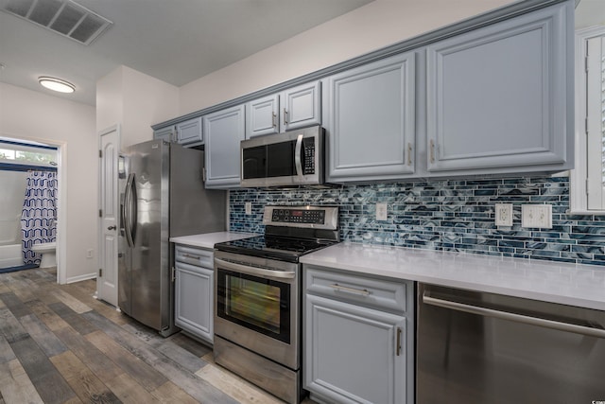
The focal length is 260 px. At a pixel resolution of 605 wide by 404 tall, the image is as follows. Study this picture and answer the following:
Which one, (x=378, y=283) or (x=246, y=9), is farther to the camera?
(x=246, y=9)

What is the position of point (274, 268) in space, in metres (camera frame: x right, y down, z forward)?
(-0.18, 0.42, 1.61)

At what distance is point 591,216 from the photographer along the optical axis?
1312 mm

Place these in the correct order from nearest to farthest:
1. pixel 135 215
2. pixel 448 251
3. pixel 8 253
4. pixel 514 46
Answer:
pixel 514 46
pixel 448 251
pixel 135 215
pixel 8 253

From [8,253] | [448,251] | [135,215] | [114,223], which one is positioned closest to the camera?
[448,251]

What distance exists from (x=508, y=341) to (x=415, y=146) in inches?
40.0

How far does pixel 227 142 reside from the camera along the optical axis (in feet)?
7.88

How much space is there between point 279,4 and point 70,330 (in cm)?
348

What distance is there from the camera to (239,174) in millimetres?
2320

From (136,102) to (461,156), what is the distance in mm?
3453

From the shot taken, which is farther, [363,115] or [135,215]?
[135,215]

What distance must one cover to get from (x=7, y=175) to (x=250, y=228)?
5.32 meters

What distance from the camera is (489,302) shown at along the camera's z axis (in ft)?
3.38

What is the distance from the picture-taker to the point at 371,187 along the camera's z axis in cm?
194

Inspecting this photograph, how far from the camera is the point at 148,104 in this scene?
10.5ft

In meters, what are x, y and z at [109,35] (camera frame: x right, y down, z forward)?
(-1.84, -1.59, 2.44)

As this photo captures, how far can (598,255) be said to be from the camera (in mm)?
1298

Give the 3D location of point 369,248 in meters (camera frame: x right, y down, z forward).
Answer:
(0.48, 0.33, 1.83)

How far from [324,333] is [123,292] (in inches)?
92.6

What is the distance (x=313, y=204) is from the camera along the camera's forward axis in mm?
2219

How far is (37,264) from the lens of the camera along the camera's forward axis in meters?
4.72

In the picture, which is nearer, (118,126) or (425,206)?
(425,206)

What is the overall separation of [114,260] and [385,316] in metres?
3.14
